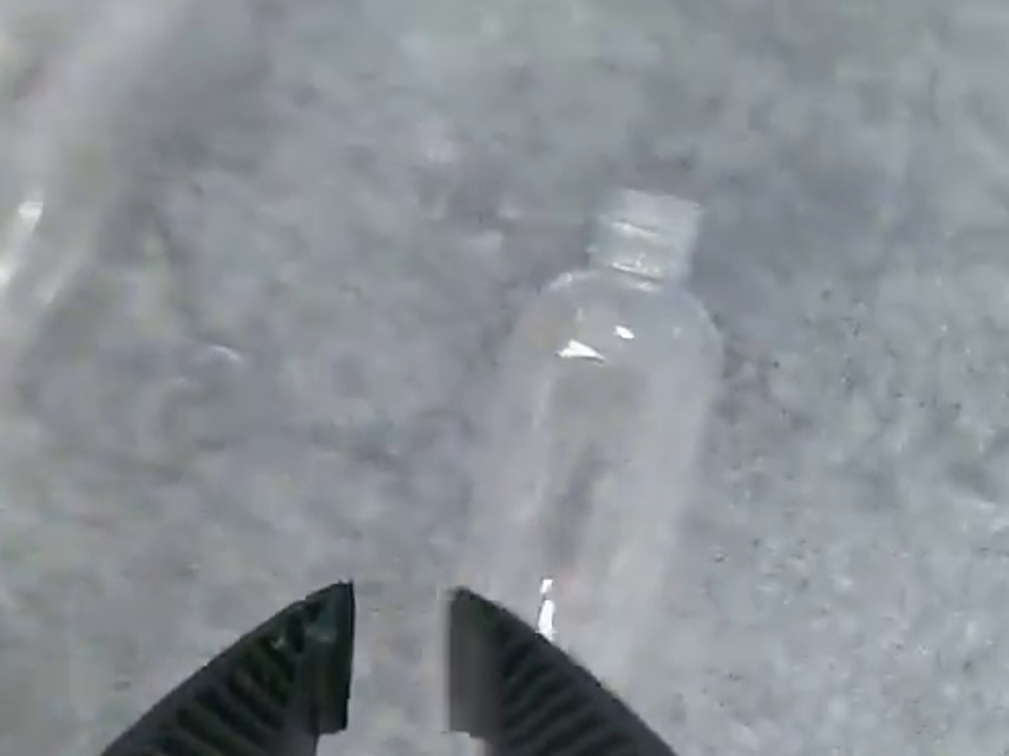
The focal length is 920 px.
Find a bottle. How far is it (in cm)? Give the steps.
Location: (612, 361)
Endpoints: (489, 405), (696, 457)
Apparent span = √((696 − 489)² + (457 − 405)²) = 213 px
Actual span ≈ 5.0 cm
Distance = focal length × actual span ÷ apparent span = 920 × 5.0 ÷ 213 = 21.6 cm
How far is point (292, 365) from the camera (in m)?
0.192
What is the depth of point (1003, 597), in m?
0.236
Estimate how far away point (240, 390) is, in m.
0.191
